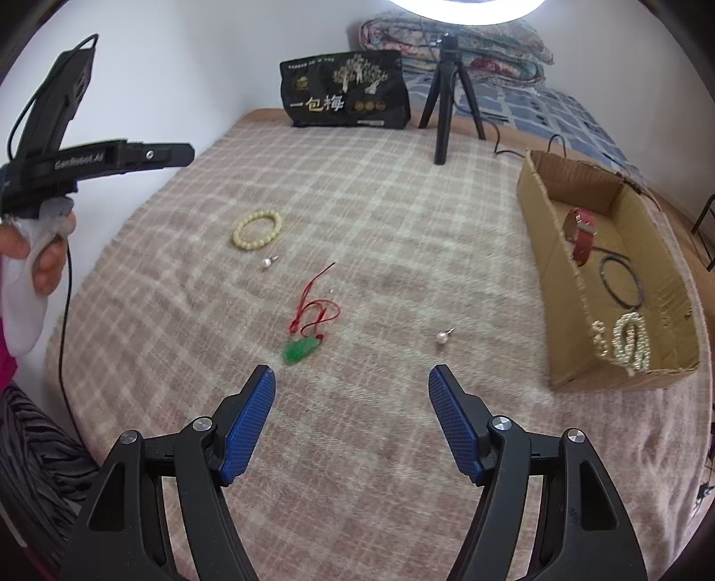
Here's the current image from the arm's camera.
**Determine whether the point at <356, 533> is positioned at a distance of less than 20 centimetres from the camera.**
yes

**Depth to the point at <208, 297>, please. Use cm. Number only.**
24.7

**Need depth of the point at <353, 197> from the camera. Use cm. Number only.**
30.1

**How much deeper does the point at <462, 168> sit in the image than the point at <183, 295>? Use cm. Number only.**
6.7

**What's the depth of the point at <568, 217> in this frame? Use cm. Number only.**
19.9

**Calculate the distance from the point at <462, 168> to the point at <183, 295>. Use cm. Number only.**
37.6

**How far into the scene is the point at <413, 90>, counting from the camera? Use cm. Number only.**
60.3

